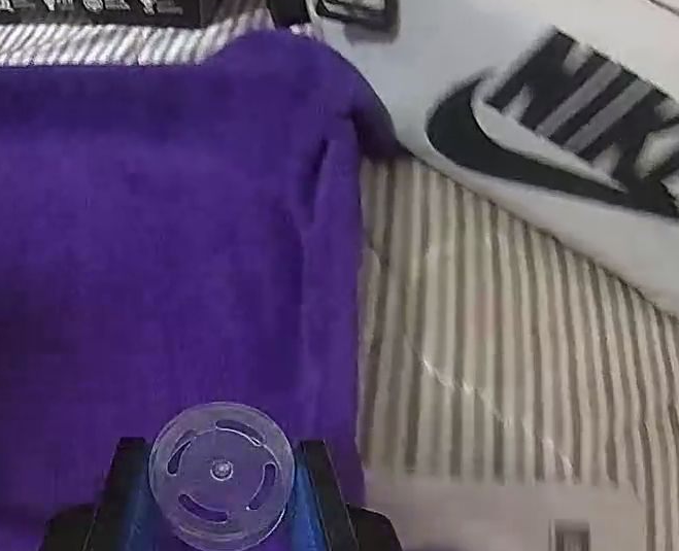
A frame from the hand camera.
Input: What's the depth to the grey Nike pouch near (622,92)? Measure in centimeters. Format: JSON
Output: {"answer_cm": 20.2}
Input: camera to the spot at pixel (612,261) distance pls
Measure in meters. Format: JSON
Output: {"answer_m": 0.250}
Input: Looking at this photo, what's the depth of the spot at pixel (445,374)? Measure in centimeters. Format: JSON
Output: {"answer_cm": 23.1}
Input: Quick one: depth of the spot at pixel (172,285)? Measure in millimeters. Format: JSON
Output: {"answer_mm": 234}
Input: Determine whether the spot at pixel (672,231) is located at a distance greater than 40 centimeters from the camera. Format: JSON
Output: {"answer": false}
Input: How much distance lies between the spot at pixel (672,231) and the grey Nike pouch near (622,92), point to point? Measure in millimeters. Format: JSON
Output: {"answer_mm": 57}
